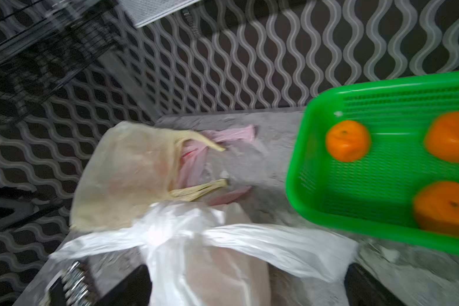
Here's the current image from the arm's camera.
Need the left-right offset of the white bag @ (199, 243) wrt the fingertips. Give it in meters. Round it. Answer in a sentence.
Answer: Lining my fingers up with the white bag @ (199, 243) takes a sideways move of 0.06 meters to the left.
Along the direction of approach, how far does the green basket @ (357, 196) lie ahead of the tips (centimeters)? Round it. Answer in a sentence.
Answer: The along-axis distance from the fingertips to the green basket @ (357, 196) works out to 23 centimeters.
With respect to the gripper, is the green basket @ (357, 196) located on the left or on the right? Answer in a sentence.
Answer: With the gripper as reference, the green basket @ (357, 196) sits to the right.
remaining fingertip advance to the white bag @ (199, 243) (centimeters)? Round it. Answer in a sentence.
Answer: Counting only the direction the gripper points, the white bag @ (199, 243) is ahead of the jaw tips by 10 centimeters.
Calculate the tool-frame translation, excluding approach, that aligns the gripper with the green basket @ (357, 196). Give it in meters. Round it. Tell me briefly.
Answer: It's 0.19 meters to the right and 0.11 meters down.
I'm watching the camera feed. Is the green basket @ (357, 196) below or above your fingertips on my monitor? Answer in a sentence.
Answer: In the image, the green basket @ (357, 196) is above the fingertips.
